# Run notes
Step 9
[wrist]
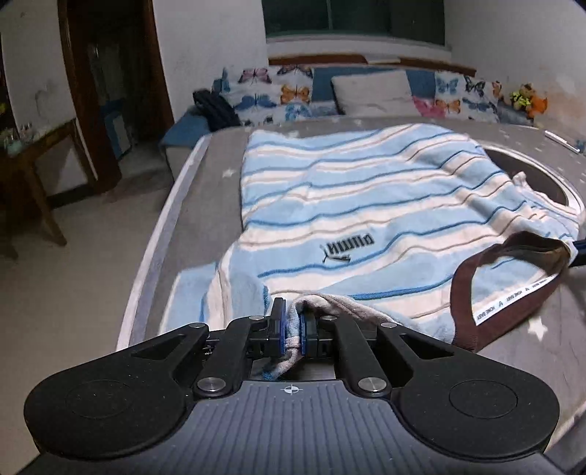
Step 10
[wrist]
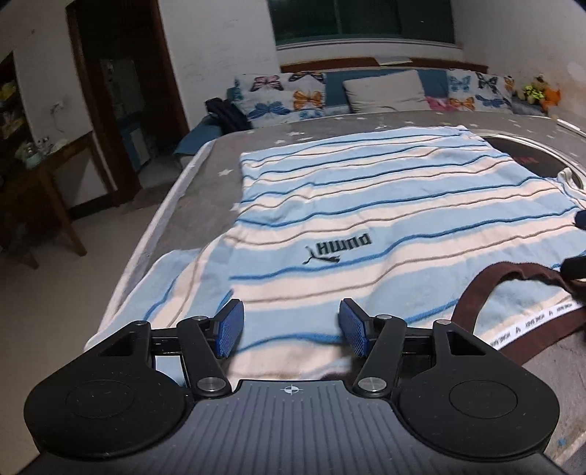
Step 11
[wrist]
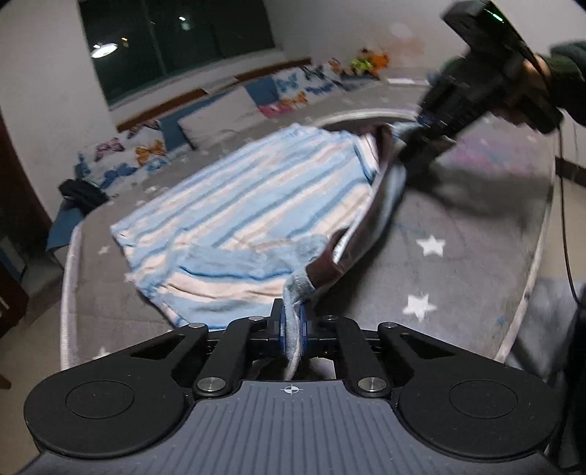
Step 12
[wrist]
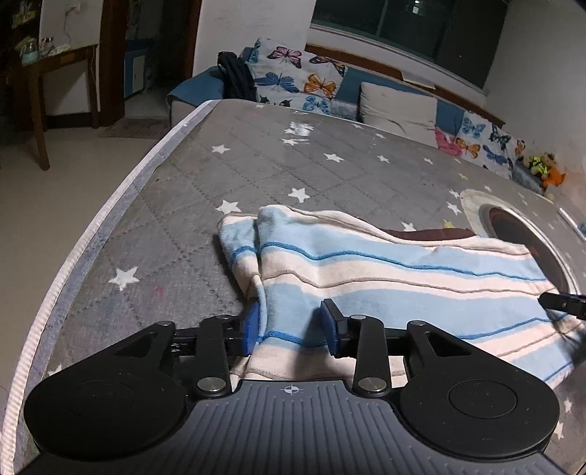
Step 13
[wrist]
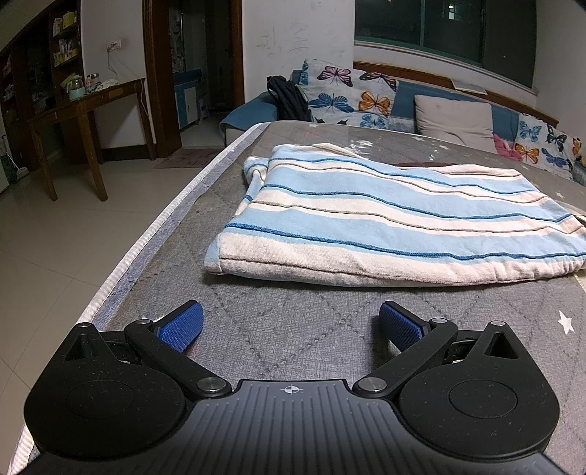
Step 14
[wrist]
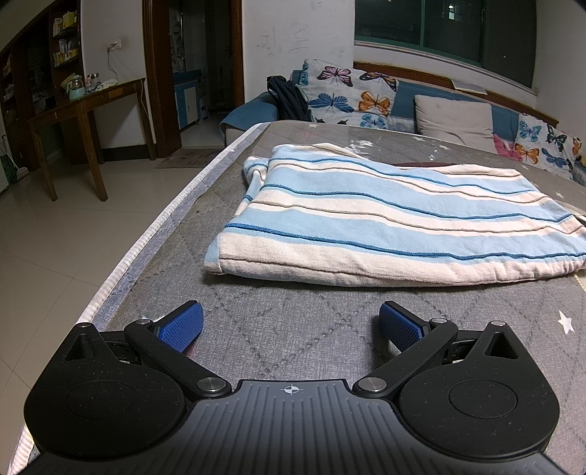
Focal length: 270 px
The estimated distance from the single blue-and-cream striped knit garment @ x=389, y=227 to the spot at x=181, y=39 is 13.6 feet.
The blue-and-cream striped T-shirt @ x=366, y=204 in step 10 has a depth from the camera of 0.8 feet.
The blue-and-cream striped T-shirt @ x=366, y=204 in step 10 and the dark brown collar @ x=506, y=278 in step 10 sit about 0.5 feet from each other.
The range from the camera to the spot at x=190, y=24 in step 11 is 6.7 feet.
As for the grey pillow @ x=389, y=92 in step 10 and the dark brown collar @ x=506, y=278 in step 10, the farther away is the grey pillow.
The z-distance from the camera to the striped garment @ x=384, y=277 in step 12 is 0.6 feet.
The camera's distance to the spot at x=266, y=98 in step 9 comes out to 5.2 feet.
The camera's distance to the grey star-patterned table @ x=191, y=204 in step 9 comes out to 1.1 feet.
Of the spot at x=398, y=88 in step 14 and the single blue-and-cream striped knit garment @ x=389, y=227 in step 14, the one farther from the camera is the spot at x=398, y=88 in step 14.
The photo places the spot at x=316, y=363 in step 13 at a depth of 0.4 feet.
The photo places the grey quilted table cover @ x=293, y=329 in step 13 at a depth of 0.5 feet.
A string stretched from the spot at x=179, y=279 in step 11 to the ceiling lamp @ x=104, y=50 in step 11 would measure 9.4 feet.
